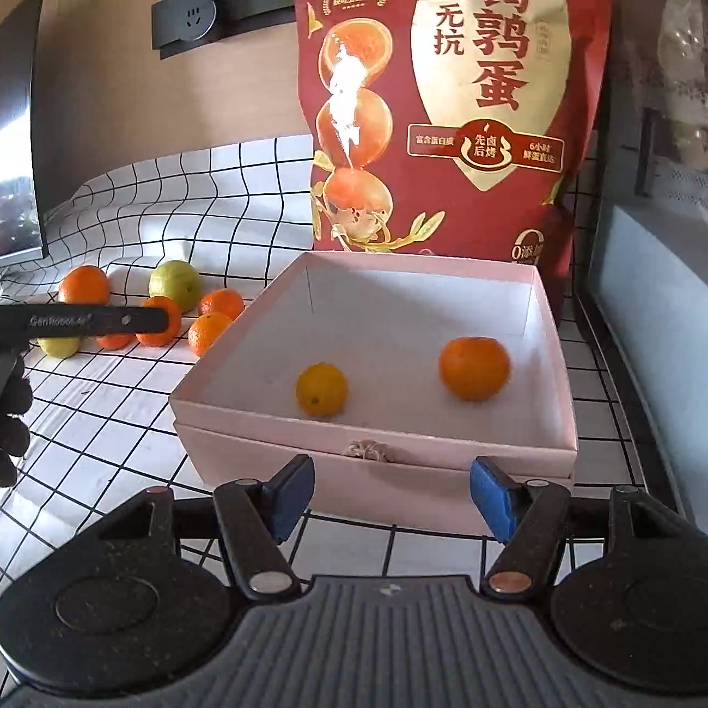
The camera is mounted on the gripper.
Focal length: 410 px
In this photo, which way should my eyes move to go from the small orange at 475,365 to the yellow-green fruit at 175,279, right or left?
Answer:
left
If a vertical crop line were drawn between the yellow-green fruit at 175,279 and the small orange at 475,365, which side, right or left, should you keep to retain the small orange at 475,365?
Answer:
right
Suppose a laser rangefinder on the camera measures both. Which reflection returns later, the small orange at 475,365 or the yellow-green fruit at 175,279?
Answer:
the yellow-green fruit
